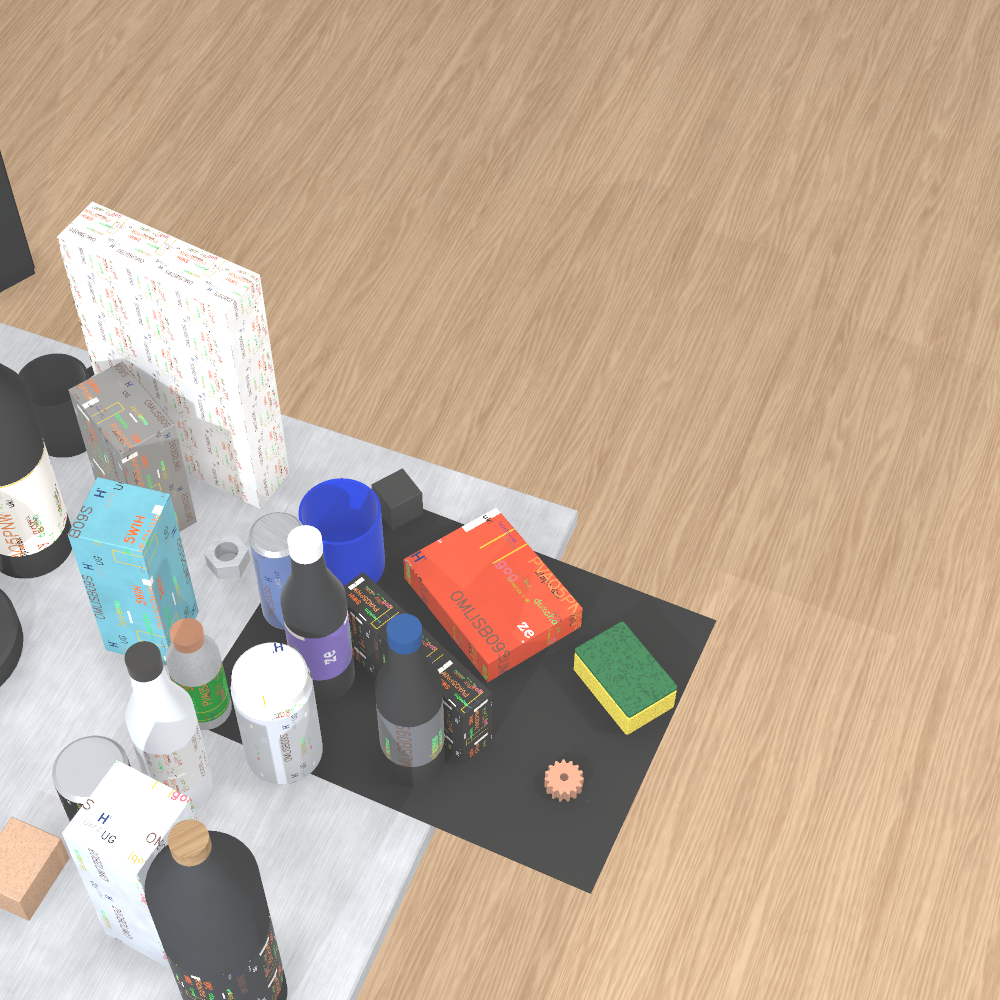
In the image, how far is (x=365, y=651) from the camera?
1710mm

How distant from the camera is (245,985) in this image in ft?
4.68

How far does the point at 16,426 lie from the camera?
1.63 metres

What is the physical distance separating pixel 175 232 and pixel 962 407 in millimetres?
1332

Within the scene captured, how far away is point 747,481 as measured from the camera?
2.70 meters

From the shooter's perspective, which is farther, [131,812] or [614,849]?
[614,849]

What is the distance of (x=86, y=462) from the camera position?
74.39 inches

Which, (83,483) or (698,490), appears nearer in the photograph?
(83,483)

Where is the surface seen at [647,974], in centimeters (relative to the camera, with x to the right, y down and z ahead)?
(18.6, 59.8, 223.3)

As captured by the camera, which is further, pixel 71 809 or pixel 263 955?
pixel 71 809

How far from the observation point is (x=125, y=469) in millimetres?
1711

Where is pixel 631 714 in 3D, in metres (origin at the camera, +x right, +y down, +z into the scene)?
(0.124, 0.202, 1.666)

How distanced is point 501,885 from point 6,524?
2.928ft

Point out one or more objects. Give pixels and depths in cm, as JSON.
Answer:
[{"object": "bottle", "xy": [317, 615], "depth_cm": 160.0}]

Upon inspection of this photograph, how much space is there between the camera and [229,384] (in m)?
1.70

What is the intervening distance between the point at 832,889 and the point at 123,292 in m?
1.23

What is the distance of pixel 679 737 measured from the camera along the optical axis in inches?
95.83

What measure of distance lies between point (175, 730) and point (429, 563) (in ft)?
1.13
